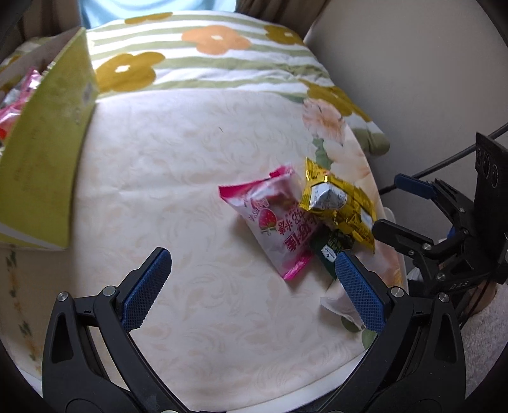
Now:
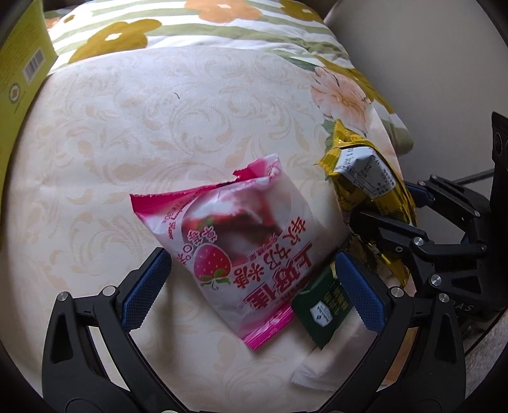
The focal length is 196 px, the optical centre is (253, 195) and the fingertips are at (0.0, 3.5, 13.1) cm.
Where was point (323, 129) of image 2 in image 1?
[313, 145]
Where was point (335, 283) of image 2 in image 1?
[333, 234]
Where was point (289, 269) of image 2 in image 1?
[305, 225]
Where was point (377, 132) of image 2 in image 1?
[351, 143]
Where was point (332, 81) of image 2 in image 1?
[316, 109]
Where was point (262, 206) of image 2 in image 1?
[287, 189]
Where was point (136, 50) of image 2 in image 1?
[172, 91]
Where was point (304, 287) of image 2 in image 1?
[315, 237]
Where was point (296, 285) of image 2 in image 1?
[310, 236]
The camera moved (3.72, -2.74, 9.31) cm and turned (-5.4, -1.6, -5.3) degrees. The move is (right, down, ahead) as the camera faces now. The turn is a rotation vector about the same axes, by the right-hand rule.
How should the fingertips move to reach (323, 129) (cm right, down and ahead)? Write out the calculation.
Same point in image 1: (313, 145)
Lens distortion: small
Without the rotation = (313, 145) rotated by (5.4, 1.6, 5.3) degrees = (326, 131)
Shift in x = 326 − 323 = 3 px, too small to triangulate
Depth ≈ 17.5 cm
Right of the camera ≈ 6.8 cm
Down from the camera ≈ -6.4 cm
From the fingertips = (right, down, depth) − fingertips = (6.8, -6.4, 17.5) − (0.0, 3.5, 13.1) = (6.8, -9.9, 4.4) cm
Is that point where the fingertips would close? no
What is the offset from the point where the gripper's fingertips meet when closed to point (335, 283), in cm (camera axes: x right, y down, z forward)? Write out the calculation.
Same point in image 1: (333, 234)
Lens distortion: too large to triangulate
Depth ≈ 11.8 cm
Right of the camera ≈ 5.7 cm
Down from the camera ≈ 6.1 cm
From the fingertips = (right, down, depth) − fingertips = (5.7, 6.1, 11.8) − (0.0, 3.5, 13.1) = (5.7, 2.6, -1.3) cm
Is that point where the fingertips would close? no
